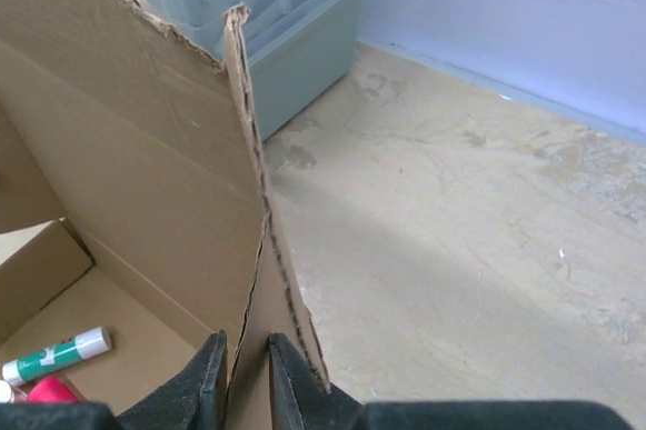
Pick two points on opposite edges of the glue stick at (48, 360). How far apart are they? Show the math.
Actual size ≈ 8.6 cm
Edges: (3, 378), (107, 337)
Size in pixels = √((107 − 3)² + (378 − 337)²) = 112 px
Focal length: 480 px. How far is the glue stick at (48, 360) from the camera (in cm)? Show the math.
Distance from the camera = focal length × actual size / size in pixels = 480 × 8.6 / 112 = 36.9 cm
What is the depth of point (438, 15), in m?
0.517
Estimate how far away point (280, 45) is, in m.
0.399
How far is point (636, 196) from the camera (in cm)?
38.6
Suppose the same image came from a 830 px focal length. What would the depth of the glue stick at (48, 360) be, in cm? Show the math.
Distance from the camera = focal length × actual size / size in pixels = 830 × 8.6 / 112 = 63.7 cm
